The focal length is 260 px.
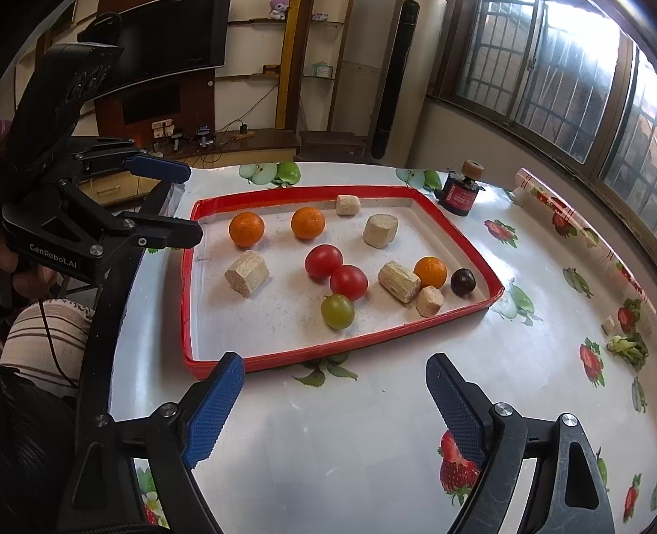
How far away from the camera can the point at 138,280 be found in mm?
185

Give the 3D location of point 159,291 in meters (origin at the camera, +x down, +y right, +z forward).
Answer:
(0.020, -0.154, 0.204)

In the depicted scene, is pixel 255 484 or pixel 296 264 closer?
pixel 255 484

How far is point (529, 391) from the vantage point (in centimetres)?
17.7

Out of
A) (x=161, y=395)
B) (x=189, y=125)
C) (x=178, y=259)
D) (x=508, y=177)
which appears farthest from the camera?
(x=189, y=125)

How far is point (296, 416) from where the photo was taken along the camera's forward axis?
15.7 cm

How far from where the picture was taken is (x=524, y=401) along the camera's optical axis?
0.171 meters

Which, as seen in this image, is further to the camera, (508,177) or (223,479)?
(508,177)

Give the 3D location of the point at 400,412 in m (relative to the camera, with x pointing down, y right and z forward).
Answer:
(0.105, 0.052, 0.165)

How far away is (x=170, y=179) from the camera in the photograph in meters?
0.185

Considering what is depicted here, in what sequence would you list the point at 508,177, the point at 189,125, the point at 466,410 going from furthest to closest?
the point at 189,125 > the point at 508,177 > the point at 466,410

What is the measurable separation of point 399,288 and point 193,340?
18.0 cm

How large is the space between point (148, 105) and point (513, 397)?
2.373 m

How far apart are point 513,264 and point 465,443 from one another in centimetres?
35.0

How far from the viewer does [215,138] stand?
1662mm

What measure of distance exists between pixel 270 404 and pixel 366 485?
0.087 m

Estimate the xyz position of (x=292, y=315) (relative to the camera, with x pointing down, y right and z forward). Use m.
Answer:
(0.040, -0.030, 0.214)

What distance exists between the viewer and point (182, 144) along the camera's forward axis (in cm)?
154.0

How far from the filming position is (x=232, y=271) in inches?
8.20

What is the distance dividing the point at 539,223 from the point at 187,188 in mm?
693

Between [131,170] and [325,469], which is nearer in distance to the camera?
[325,469]

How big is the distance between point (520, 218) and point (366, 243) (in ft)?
1.346

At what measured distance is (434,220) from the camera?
0.331 metres
